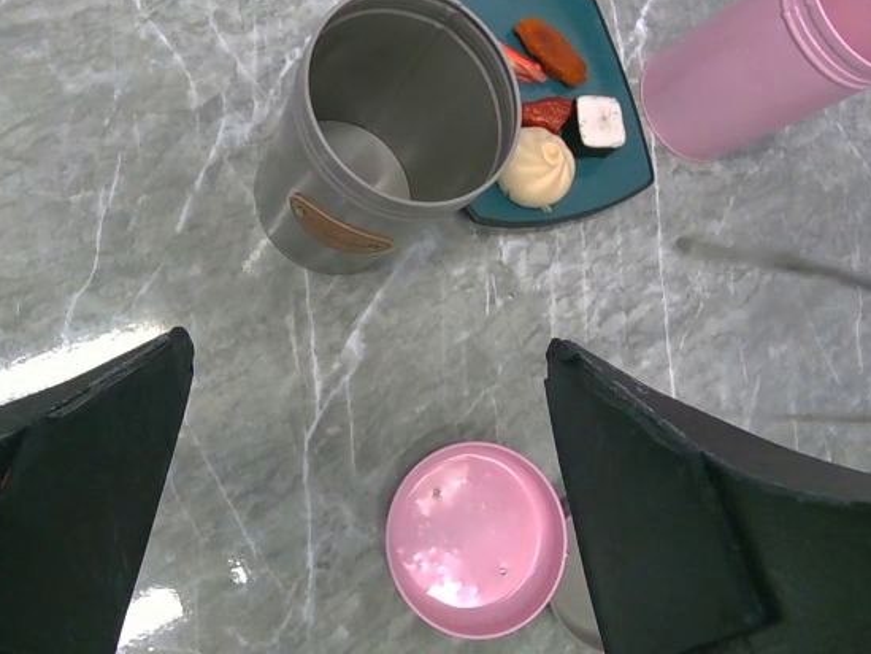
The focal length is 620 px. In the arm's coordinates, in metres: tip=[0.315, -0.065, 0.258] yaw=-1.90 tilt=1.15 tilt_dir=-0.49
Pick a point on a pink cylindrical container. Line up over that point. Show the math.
Pink cylindrical container: pixel (749, 61)
Going straight down, the gripper lands at: (251, 396)
Gap right in the picture ≈ 0.314 m
Gap up in the picture ≈ 0.233 m
Picture right, in the arm's axes = (cos(yaw), sin(yaw)) = (cos(-1.90), sin(-1.90)) = (-0.323, -0.946)
Picture up, in the arm's axes = (-sin(yaw), cos(yaw)) = (0.946, -0.323)
Move = gap right × picture right + gap up × picture up = 0.314 × (-0.323, -0.946) + 0.233 × (0.946, -0.323) = (0.119, -0.372) m
Target = tip + move = (0.315, -0.065) + (0.119, -0.372) = (0.434, -0.437) m
Distance to move = √(0.119² + (-0.372)²) = 0.391 m
Lined up before moving (within 0.02 m)? 0.391 ≥ 0.02, so no
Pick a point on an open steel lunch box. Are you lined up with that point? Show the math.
Open steel lunch box: pixel (362, 194)
Going straight down, the gripper lands at: (251, 396)
Gap right in the picture ≈ 0.026 m
Gap up in the picture ≈ 0.080 m
Picture right, in the arm's axes = (cos(yaw), sin(yaw)) = (cos(-1.90), sin(-1.90)) = (-0.323, -0.946)
Picture up, in the arm's axes = (-sin(yaw), cos(yaw)) = (0.946, -0.323)
Move = gap right × picture right + gap up × picture up = 0.026 × (-0.323, -0.946) + 0.080 × (0.946, -0.323) = (0.067, -0.050) m
Target = tip + move = (0.315, -0.065) + (0.067, -0.050) = (0.382, -0.115) m
Distance to move = √(0.067² + (-0.050)²) = 0.084 m
Lined up (within 0.02 m)? 0.084 ≥ 0.02, so no
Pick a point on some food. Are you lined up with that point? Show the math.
Food: pixel (551, 51)
Going straight down, the gripper lands at: (251, 396)
Gap right in the picture ≈ 0.205 m
Gap up in the picture ≈ 0.263 m
Picture right, in the arm's axes = (cos(yaw), sin(yaw)) = (cos(-1.90), sin(-1.90)) = (-0.323, -0.946)
Picture up, in the arm's axes = (-sin(yaw), cos(yaw)) = (0.946, -0.323)
Move = gap right × picture right + gap up × picture up = 0.205 × (-0.323, -0.946) + 0.263 × (0.946, -0.323) = (0.183, -0.279) m
Target = tip + move = (0.315, -0.065) + (0.183, -0.279) = (0.498, -0.344) m
Distance to move = √(0.183² + (-0.279)²) = 0.334 m
Lined up (within 0.02 m)? 0.334 ≥ 0.02, so no
